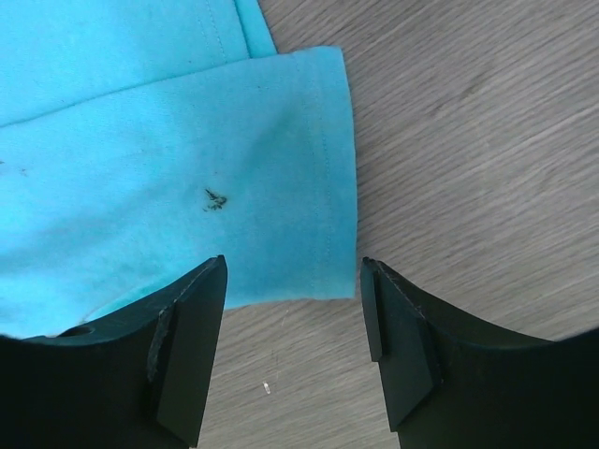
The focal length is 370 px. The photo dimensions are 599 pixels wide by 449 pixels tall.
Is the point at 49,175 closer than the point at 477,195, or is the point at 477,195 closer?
the point at 477,195

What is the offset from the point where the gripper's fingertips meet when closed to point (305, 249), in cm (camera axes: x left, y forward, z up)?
(-0.5, 2.6, 0.6)

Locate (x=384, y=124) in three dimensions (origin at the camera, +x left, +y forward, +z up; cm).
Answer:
(-3.6, 15.8, 4.3)

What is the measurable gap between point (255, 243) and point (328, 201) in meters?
0.042

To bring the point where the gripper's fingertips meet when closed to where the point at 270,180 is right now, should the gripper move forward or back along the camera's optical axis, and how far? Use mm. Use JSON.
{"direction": "forward", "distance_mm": 22}

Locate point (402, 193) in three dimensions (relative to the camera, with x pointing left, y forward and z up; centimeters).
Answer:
(-4.6, 16.5, 1.4)

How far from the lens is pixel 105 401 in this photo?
62mm

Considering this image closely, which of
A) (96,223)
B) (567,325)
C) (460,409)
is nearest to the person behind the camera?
(460,409)

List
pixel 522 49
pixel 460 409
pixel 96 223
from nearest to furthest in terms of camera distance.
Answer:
pixel 460 409, pixel 522 49, pixel 96 223

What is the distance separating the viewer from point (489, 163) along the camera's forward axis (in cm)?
15.6

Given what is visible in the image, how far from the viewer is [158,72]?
0.545 feet

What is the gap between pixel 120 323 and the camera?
0.264ft

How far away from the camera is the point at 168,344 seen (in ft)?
0.285

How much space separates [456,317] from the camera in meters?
0.086

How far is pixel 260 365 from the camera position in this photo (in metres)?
0.206

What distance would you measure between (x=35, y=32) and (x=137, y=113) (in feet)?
0.196

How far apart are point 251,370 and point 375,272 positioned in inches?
4.46

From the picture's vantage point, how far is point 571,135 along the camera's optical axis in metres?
0.148

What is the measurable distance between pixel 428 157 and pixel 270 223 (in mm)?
78

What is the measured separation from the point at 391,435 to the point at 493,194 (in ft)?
0.476

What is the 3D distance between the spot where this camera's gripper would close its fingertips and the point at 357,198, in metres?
0.046

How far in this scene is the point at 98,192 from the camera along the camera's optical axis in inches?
7.44

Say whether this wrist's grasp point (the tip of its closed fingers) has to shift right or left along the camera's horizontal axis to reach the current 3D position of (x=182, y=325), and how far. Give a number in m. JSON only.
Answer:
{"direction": "left", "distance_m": 0.028}

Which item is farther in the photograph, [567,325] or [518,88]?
[567,325]

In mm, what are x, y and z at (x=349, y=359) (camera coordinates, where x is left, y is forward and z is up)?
(-26, 196, -73)

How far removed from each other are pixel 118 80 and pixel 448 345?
0.177 meters
